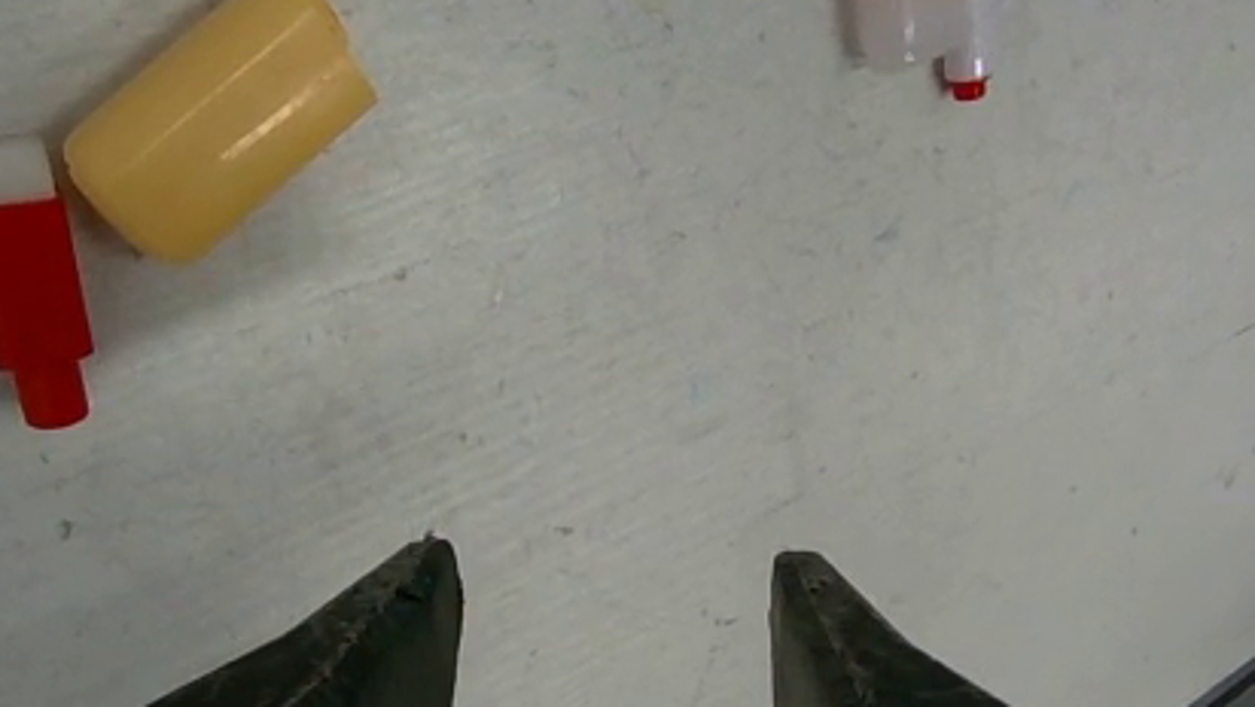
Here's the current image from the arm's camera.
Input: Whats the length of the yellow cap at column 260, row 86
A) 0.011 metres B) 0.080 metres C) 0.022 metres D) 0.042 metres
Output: D
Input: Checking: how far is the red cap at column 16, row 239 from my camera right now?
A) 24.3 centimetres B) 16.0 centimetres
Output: B
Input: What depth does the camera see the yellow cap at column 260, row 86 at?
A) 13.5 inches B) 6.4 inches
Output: B
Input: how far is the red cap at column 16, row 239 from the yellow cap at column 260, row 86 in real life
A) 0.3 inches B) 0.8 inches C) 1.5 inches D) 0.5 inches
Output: C
